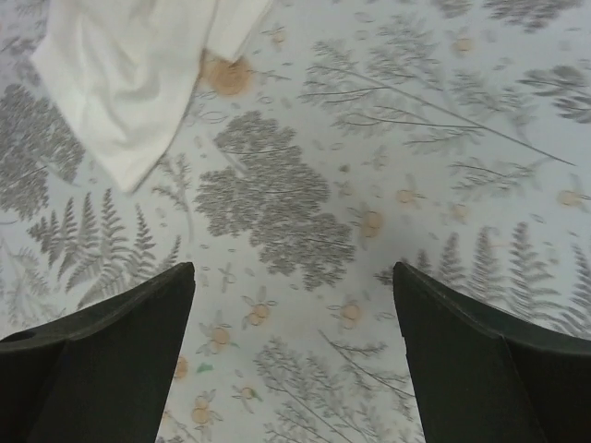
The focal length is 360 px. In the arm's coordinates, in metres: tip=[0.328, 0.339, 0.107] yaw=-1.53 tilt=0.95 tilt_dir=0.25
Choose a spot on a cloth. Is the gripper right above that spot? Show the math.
Cloth: at (115, 62)
Going straight down, the gripper lands at: (331, 261)
Gap right in the image ≈ -0.154 m
Gap up in the image ≈ 0.143 m
Image right, in the arm's axes = (cos(yaw), sin(yaw)) = (cos(-1.53), sin(-1.53)) = (0.041, -0.999)
Image up, in the arm's axes = (-sin(yaw), cos(yaw)) = (0.999, 0.041)
Move = gap right × image right + gap up × image up = -0.154 × (0.041, -0.999) + 0.143 × (0.999, 0.041) = (0.137, 0.160) m
Goal = tip + move = (0.328, 0.339) + (0.137, 0.160) = (0.465, 0.499) m
Length of the move = √(0.137² + 0.160²) = 0.211 m
Lined up (within 0.02 m)? 0.211 ≥ 0.02, so no
